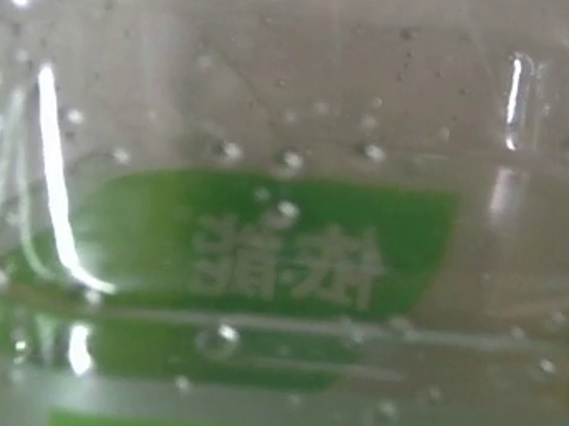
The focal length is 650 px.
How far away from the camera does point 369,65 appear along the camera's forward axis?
8.3 centimetres

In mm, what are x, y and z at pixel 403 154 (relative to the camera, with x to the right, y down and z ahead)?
(16, -8, 85)

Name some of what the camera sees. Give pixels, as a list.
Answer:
- green-label bottle (367, 305)

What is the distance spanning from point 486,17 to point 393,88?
0.049 ft

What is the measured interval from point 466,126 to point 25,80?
57 millimetres

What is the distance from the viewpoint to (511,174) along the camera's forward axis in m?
0.085

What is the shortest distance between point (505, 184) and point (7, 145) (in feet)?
0.213

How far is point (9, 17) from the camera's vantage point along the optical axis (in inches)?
3.21

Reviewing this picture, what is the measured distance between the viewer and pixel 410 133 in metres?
0.085

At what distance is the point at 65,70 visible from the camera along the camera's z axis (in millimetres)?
83

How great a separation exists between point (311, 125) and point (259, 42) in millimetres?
13

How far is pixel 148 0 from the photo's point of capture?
81 millimetres

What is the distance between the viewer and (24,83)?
0.083m

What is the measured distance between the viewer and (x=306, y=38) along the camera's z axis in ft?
0.270

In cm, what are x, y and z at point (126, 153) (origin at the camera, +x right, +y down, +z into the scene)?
(-2.0, -0.8, 8.4)
